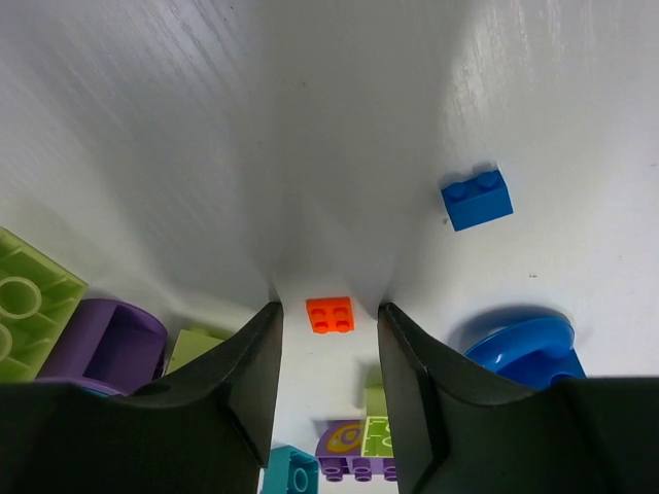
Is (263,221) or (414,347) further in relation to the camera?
(263,221)

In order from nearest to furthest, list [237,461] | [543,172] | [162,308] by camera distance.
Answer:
[237,461] → [543,172] → [162,308]

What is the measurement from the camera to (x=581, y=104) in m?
0.09

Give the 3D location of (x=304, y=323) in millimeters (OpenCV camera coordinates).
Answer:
(-12, 27, 155)

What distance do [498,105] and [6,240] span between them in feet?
0.47

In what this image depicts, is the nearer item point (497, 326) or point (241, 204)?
point (241, 204)

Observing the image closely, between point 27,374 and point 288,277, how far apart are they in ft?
0.27

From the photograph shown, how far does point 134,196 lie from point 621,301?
0.536 feet

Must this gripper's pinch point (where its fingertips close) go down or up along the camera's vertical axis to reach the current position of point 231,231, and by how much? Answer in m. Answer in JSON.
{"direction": "up", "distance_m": 0.028}

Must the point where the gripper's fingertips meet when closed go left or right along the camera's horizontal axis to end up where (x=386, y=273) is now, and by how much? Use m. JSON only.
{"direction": "right", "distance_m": 0.019}

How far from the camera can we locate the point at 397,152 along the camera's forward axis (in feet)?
0.33

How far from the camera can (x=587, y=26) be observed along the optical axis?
80mm

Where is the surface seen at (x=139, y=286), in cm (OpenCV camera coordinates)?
(-6.9, 1.2, 14.1)

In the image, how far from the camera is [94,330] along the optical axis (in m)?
0.14

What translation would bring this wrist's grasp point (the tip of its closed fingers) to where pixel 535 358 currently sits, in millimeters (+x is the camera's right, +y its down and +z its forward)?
(78, 19, 4)

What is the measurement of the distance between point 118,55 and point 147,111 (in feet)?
0.04

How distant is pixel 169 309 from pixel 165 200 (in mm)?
54

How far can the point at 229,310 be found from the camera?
5.88 inches

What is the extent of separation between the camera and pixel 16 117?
3.75 inches

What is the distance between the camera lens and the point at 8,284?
122 millimetres

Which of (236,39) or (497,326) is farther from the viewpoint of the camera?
(497,326)

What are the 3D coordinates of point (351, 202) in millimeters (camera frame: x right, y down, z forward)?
(4, -14, 113)

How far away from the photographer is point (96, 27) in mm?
81

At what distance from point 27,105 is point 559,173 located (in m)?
0.13

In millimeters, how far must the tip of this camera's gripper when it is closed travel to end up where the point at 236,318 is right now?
36

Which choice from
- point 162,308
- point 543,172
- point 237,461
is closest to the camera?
point 237,461

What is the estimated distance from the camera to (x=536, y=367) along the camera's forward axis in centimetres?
15.2
